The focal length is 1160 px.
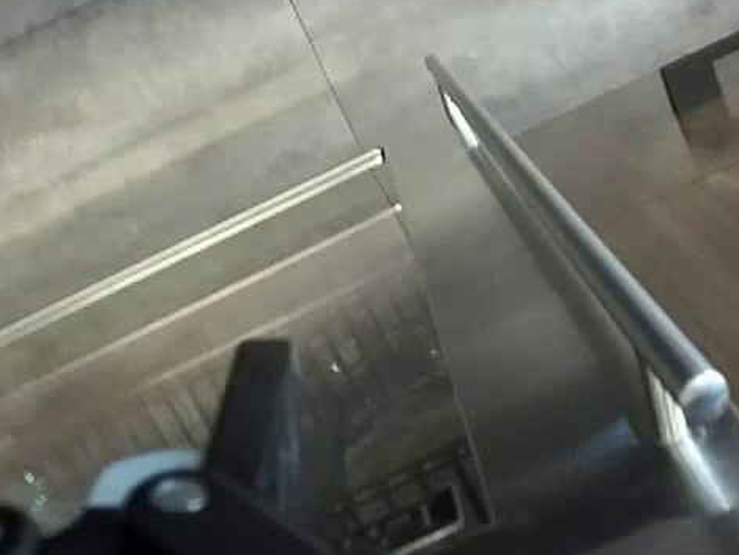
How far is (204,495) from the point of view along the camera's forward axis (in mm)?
119

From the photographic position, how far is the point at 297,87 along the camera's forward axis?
1026 millimetres

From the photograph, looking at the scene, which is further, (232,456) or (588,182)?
(588,182)

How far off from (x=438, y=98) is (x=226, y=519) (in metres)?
0.940

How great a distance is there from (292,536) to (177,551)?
0.036 ft

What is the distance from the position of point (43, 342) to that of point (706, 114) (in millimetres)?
515

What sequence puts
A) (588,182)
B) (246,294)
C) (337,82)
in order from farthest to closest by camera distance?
(337,82) → (246,294) → (588,182)

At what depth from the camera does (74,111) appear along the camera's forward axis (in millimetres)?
1022

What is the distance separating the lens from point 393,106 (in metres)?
1.034

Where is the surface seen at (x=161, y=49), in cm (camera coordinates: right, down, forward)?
(-18.1, -19.9, 100.9)

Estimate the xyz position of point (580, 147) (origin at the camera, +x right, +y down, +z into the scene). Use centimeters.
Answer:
(15.4, -9.5, 84.3)

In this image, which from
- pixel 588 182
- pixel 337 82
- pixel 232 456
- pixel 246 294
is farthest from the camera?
pixel 337 82

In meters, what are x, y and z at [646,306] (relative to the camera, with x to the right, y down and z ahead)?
(0.078, 0.008, 0.324)

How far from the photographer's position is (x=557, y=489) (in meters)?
0.338

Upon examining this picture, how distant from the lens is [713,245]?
1.915ft

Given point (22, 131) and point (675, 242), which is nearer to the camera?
point (675, 242)

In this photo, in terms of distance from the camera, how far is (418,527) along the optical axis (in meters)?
0.358

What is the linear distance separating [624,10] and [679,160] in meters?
0.338

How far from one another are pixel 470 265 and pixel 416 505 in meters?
0.197

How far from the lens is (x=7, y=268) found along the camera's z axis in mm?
1064

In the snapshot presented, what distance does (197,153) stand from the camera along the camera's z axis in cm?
104.0

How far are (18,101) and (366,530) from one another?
75.2 cm
